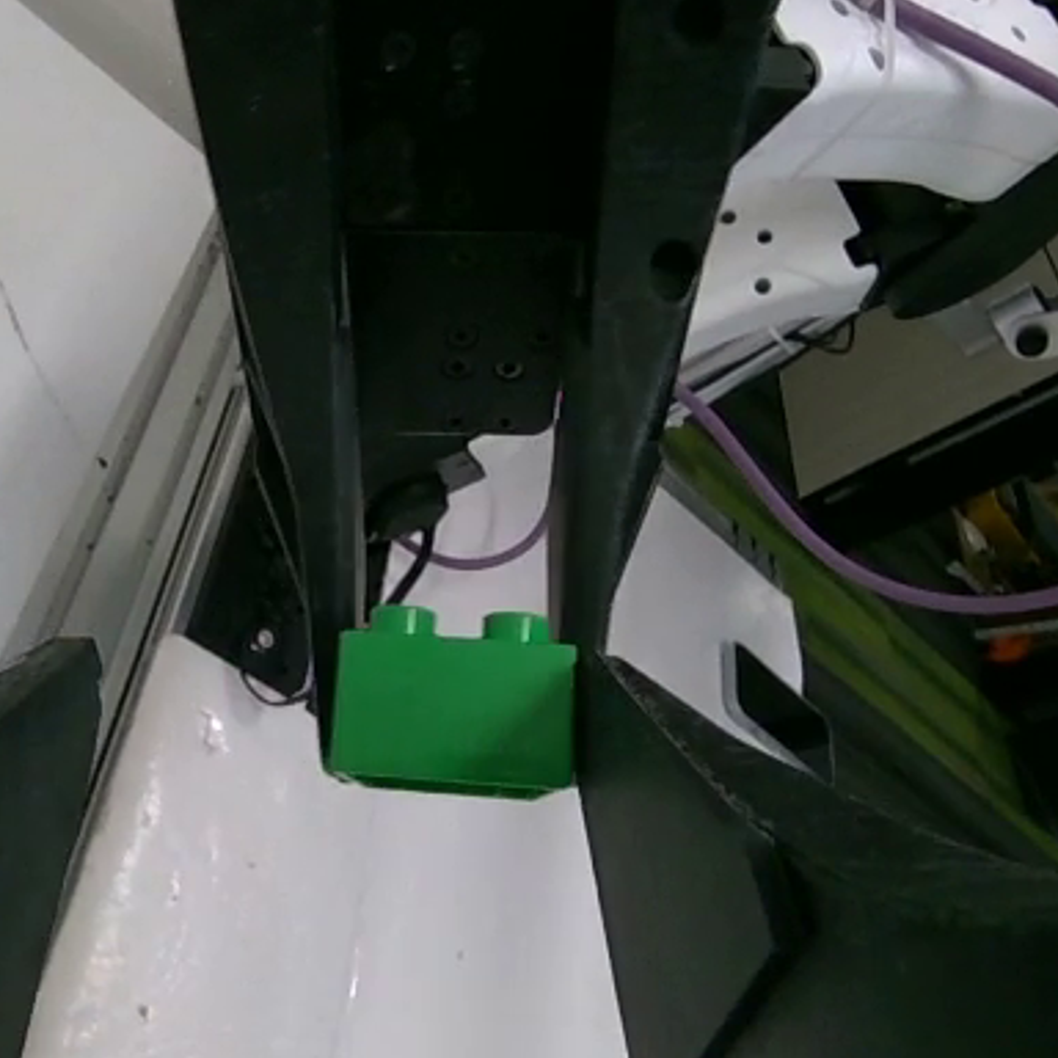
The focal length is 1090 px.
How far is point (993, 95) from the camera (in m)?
0.36
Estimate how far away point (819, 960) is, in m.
0.07
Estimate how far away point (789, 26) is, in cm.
31.2
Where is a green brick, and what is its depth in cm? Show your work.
Position in the image: (436, 712)
Endpoints: (447, 792), (456, 641)
Apparent size = √((456 − 447)² + (792 − 641)²) = 151 px
Physical size ≈ 2.0 cm
Distance = focal length × physical size / apparent size = 1090 × 2.0 / 151 = 14.4 cm
